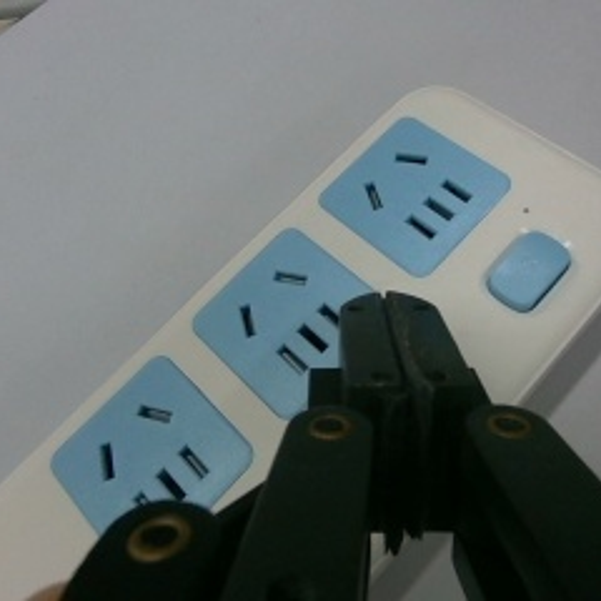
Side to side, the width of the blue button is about 1.2 cm.
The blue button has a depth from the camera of 11.9 cm.
